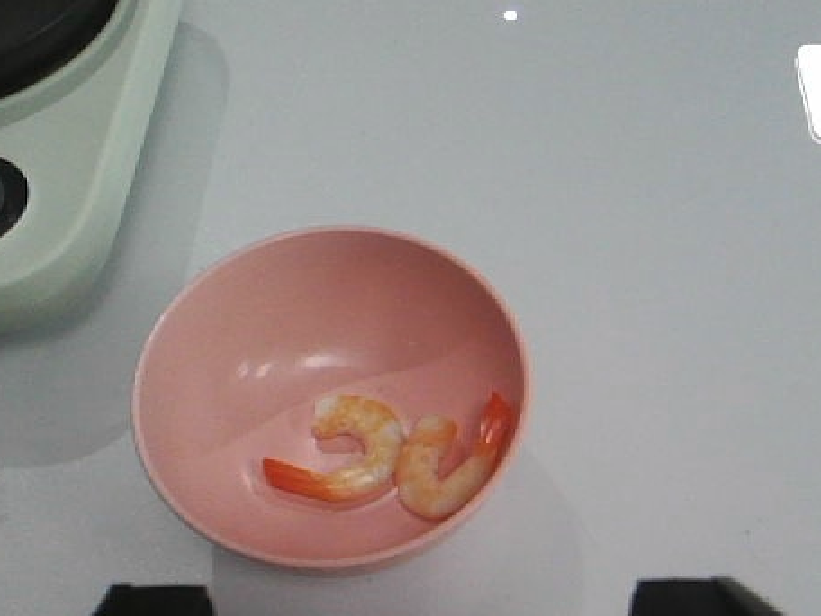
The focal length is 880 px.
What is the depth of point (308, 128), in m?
0.443
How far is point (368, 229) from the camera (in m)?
0.331
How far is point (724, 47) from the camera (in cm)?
46.2
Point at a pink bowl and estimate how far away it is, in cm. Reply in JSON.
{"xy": [314, 312], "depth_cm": 34.7}
